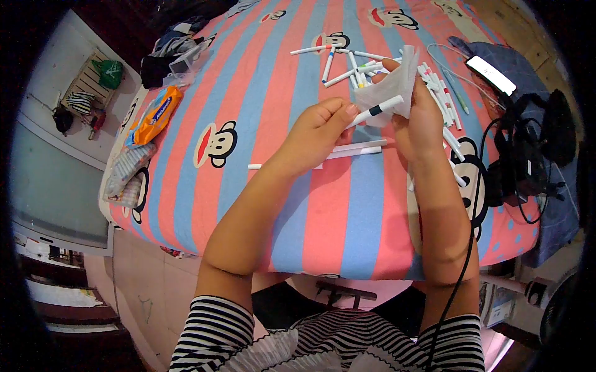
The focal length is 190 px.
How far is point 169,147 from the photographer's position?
0.391 m

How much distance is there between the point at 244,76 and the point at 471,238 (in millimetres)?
565

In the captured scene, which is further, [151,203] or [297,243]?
[151,203]

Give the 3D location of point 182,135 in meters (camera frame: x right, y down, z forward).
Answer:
(-0.286, -0.122, 0.391)

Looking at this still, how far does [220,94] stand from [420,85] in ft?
1.412

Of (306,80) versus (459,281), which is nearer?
(459,281)

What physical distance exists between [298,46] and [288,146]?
0.379 metres

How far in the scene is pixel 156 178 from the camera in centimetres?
37.7

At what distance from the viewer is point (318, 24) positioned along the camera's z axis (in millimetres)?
435

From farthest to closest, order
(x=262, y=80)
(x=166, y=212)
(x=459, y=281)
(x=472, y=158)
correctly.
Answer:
(x=262, y=80), (x=166, y=212), (x=472, y=158), (x=459, y=281)

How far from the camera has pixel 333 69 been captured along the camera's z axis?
1.174 ft

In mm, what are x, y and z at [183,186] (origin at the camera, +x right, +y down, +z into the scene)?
(-242, 2, 348)

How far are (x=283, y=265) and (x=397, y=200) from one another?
0.708ft

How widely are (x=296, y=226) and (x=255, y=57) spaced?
0.453 metres

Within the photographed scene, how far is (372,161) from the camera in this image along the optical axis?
0.284 m

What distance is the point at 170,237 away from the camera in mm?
356

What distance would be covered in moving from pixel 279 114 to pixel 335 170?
6.39 inches

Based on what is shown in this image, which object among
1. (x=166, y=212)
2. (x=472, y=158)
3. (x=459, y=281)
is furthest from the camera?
(x=166, y=212)

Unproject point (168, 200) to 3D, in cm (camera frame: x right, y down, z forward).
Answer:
(-29.2, 3.3, 35.3)

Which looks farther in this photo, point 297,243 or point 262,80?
point 262,80

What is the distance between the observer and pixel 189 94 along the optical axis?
0.445 m

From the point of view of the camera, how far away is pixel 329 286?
77.5cm

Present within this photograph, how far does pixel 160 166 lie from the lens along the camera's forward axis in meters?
0.381
